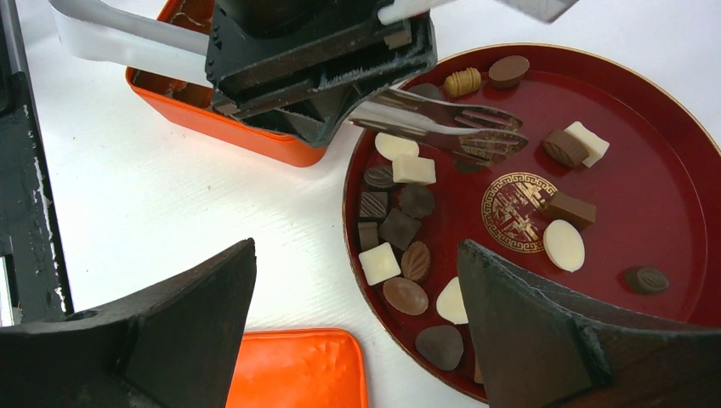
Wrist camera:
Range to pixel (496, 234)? 30.5 cm
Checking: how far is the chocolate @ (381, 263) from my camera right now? 29.2 cm
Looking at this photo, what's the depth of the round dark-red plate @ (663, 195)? 30.1 cm
